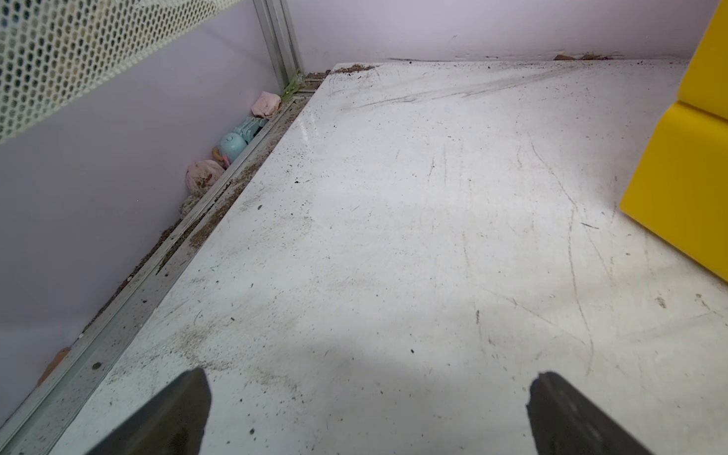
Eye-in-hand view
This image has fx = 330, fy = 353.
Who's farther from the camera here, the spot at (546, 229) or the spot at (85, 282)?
The spot at (85, 282).
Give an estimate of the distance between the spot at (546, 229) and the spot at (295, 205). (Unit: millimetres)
Approximately 186 mm.
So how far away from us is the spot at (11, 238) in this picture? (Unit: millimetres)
Approximately 234 mm.
